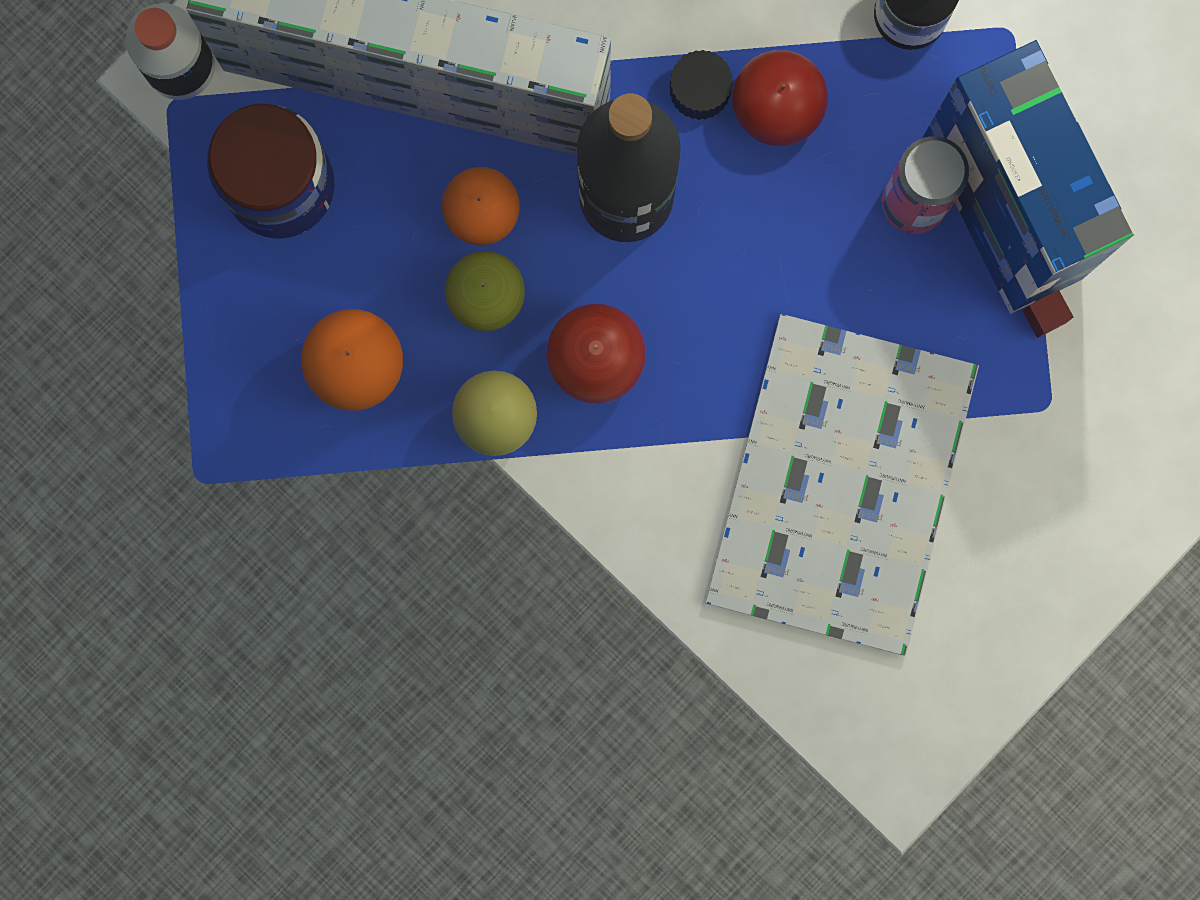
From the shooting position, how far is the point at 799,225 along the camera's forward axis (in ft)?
7.026

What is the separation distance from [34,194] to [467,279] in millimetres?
884

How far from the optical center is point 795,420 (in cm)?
211.7

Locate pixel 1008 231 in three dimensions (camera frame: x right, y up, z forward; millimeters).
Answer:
(307, 164, 2005)

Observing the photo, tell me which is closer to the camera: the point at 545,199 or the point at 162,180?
the point at 545,199

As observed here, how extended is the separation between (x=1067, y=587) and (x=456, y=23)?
0.655 m

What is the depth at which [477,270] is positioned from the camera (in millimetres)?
2081

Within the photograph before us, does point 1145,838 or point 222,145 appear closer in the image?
point 222,145

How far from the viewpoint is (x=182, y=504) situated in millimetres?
2773

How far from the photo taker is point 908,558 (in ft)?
6.912

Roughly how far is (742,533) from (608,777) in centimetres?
70.2

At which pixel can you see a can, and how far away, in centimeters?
[925, 184], 200.9 centimeters

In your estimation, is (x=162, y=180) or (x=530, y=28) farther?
(x=162, y=180)

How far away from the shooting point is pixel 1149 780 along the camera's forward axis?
9.011 ft

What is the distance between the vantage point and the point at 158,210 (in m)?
2.801

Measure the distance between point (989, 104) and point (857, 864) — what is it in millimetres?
1052

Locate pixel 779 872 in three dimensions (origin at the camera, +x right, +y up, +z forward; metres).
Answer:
(0.184, -0.434, 2.739)

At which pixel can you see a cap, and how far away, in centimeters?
(700, 84), 211.9 centimeters

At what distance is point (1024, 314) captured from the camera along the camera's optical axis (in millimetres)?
2134
